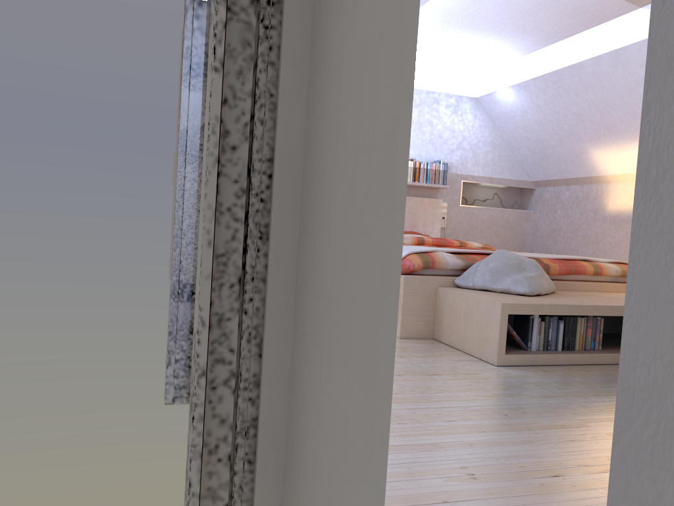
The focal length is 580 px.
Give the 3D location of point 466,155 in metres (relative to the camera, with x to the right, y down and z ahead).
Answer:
(1.51, -1.13, 6.80)

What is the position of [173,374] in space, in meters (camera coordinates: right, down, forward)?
(-0.54, 0.40, 1.92)

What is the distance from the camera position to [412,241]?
5.40m

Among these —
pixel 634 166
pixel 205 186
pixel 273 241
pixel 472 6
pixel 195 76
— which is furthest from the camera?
pixel 634 166

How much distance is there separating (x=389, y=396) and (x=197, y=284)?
47 cm

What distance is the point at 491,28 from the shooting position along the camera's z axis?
4972mm

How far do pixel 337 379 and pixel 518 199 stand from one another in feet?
23.0

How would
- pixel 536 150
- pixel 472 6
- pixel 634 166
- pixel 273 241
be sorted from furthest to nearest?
pixel 536 150, pixel 634 166, pixel 472 6, pixel 273 241

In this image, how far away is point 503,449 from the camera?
1710mm

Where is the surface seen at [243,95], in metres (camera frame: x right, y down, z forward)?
(-0.17, -0.28, 1.04)

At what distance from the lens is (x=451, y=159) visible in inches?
265

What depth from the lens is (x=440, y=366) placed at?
2.71 m

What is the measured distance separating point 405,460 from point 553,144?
544 centimetres

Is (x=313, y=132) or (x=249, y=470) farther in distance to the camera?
(x=249, y=470)

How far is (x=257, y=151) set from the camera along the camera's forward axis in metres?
1.06

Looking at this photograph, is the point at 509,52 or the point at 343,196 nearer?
the point at 343,196

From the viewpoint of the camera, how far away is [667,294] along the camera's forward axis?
0.73 metres

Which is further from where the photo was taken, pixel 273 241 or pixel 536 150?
pixel 536 150

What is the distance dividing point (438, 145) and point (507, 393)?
4731 millimetres

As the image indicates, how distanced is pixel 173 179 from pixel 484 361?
13.2 ft

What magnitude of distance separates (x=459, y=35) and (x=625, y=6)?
4.49 ft

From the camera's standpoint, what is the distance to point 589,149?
588 cm

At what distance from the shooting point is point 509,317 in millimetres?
3437
